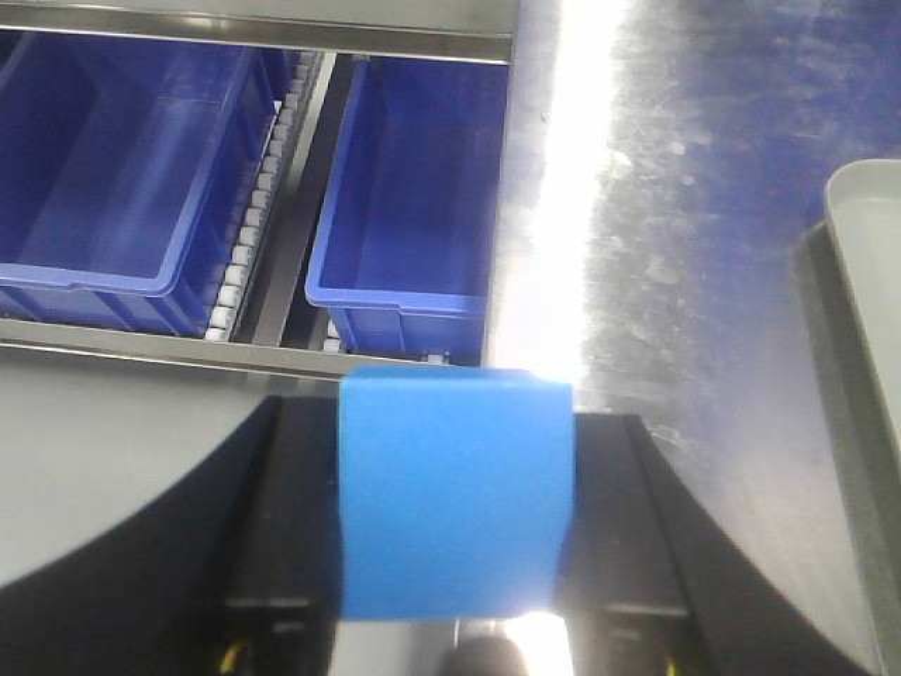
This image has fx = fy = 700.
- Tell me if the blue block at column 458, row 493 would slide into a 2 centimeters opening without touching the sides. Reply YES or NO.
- NO
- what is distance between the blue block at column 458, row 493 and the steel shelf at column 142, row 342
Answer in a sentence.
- The distance of the blue block at column 458, row 493 from the steel shelf at column 142, row 342 is about 910 millimeters.
